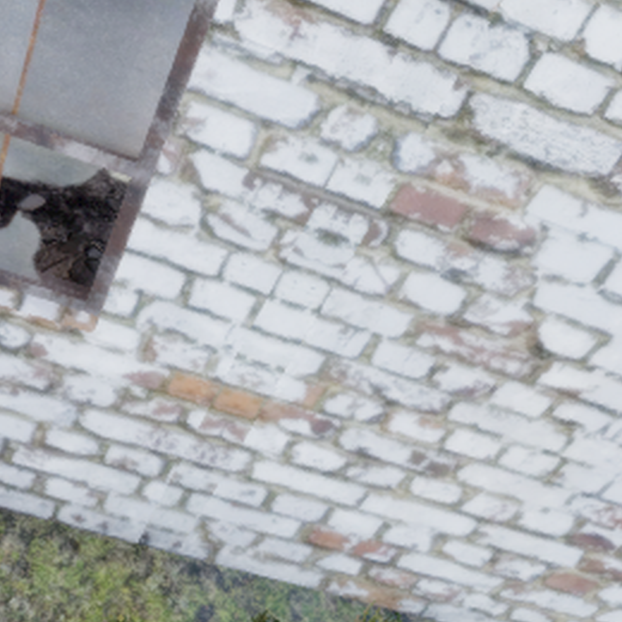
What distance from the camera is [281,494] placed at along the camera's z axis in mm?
5217

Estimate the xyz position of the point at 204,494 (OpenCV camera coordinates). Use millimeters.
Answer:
(-721, 1177, 5203)

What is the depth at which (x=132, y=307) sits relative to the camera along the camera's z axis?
4.16 m

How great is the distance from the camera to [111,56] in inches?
366

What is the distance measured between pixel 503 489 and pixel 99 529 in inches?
108

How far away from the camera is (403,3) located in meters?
3.14

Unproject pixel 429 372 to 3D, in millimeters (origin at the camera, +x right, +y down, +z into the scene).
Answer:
(665, 322, 4538)

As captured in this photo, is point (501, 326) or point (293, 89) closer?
point (293, 89)

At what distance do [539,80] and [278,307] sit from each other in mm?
1753

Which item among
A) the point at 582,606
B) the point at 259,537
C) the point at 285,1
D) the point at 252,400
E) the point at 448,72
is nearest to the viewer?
the point at 285,1

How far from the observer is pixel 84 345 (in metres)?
4.33

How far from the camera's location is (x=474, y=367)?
4.52m

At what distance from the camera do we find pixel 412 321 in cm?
428

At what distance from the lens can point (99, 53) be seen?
31.0 feet

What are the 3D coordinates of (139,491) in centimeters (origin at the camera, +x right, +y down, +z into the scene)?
(-115, 116, 517)

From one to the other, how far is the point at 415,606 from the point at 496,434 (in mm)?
1915

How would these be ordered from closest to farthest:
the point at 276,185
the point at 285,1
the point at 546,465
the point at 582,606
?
the point at 285,1 → the point at 276,185 → the point at 546,465 → the point at 582,606

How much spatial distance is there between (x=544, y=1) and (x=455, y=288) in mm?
1543

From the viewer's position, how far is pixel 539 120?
3.52 meters

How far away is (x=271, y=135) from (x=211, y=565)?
136 inches

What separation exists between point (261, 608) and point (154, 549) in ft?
2.82

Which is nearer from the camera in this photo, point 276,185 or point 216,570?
point 276,185
